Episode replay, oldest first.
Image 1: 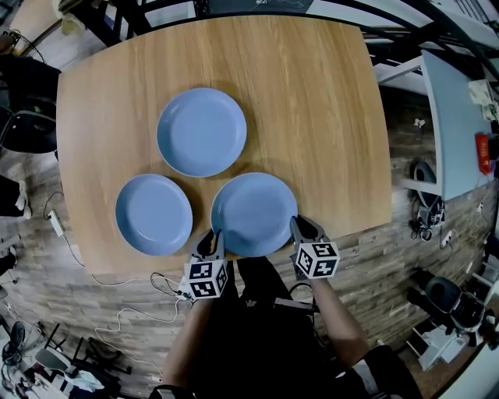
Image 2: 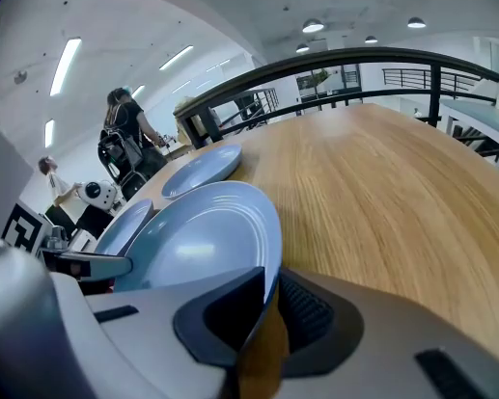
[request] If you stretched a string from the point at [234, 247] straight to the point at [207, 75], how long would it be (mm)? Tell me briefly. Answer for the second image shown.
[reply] 5691mm or so.
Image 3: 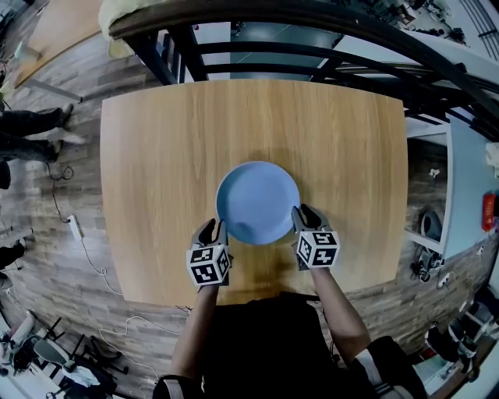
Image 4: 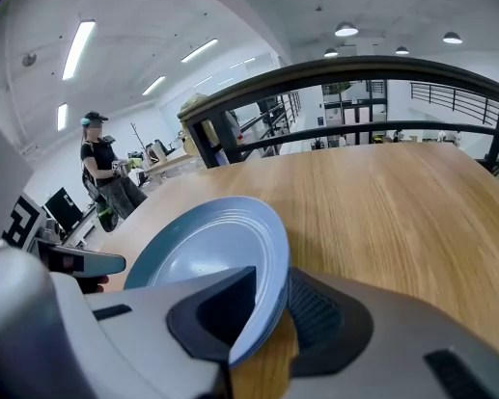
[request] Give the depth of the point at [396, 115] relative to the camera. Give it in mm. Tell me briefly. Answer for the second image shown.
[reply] 271mm.
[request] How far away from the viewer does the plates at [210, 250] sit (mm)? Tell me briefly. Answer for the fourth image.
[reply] 193mm or so.
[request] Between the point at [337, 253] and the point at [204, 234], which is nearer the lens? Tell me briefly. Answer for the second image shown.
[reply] The point at [337, 253], it seems.
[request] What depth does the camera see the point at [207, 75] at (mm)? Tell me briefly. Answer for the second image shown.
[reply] About 3873mm.
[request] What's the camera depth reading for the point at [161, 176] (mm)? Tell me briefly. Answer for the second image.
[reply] It's roughly 688mm from the lens.
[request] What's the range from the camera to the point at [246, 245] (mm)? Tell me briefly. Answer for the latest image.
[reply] Roughly 169mm from the viewpoint.
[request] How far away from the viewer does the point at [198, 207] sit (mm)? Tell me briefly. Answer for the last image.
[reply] 231mm.
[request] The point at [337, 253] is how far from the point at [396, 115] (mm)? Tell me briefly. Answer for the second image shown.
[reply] They're about 504mm apart.
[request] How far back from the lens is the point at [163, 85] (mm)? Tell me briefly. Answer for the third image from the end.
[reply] Roughly 4017mm from the viewpoint.
